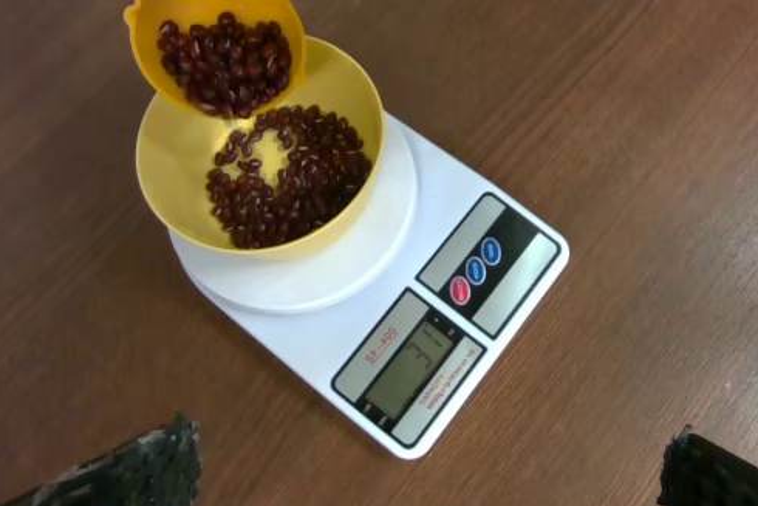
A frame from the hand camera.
lateral gap from the jaws to the display at (426, 348) (centimeters; count right as positive): -0.7
left/right shift for the white scale at (387, 316) (centimeters; count right as positive): -2.8
claw tip to the bowl at (181, 136) distance (centimeters): 23.9
the display at (426, 348) along-axis offset from the fingertips (centimeters): 15.8
